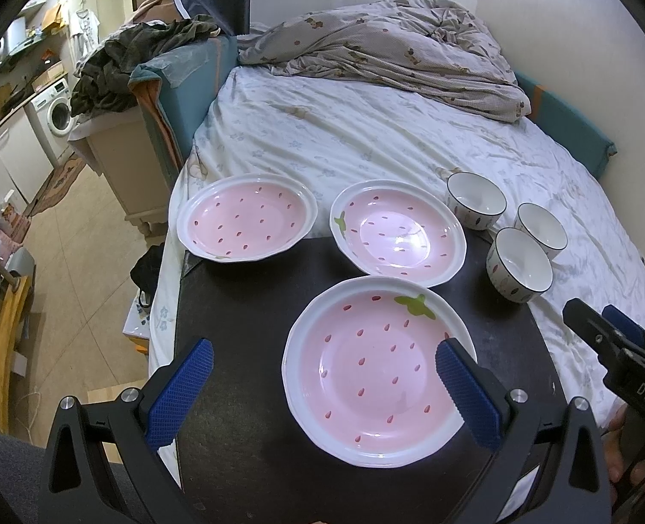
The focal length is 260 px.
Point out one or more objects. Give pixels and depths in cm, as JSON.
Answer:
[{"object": "dark counter", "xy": [253, 331], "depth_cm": 27.8}, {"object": "bed", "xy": [364, 126], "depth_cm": 55.7}]

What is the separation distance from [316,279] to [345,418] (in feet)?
0.548

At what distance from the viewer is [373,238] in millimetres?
363

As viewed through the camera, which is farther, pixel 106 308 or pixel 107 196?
pixel 107 196

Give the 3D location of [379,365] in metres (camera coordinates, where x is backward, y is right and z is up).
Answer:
(-0.254, 0.059, -0.107)

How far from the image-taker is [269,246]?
338 mm

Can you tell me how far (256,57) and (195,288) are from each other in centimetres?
112.4

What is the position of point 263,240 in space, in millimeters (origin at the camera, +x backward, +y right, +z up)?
(-349, -79, 29)

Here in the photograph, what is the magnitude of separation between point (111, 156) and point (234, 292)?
70.7 centimetres

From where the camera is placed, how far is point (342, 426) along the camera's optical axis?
0.680 feet

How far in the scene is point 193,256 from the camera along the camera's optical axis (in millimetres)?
330

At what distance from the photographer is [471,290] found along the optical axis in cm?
32.4

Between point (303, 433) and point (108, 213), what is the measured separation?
4.691ft

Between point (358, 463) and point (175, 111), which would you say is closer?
point (358, 463)

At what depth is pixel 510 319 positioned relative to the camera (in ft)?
0.976

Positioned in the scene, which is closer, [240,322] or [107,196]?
[240,322]

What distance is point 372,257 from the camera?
0.341 metres

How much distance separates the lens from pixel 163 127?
14.77 inches
